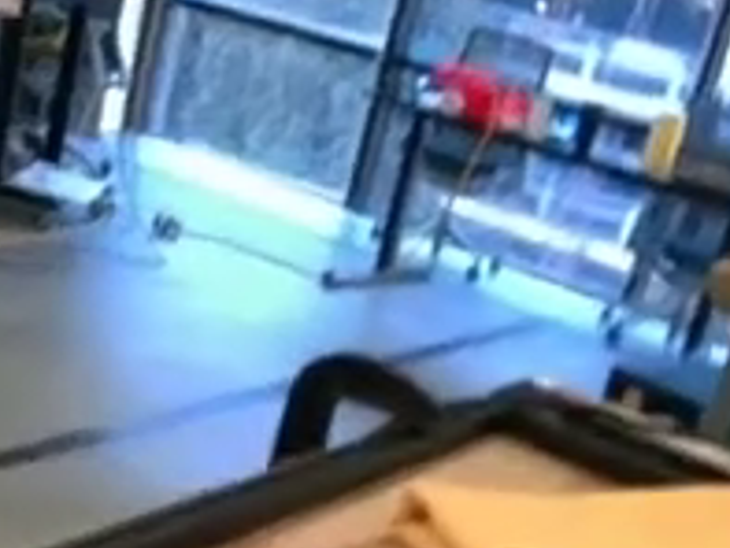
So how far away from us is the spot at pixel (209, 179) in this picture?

The spot at pixel (209, 179) sits about 5.493 m away.

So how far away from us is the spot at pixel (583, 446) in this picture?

The spot at pixel (583, 446) sits about 0.809 m away.

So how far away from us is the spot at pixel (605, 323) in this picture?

The spot at pixel (605, 323) sits about 4.395 m away.

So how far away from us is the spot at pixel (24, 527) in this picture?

The spot at pixel (24, 527) sits about 2.154 m away.

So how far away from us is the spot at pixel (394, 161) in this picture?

The spot at pixel (394, 161) sits about 5.089 m away.

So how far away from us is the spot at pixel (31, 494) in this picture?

The spot at pixel (31, 494) sits about 2.294 m away.

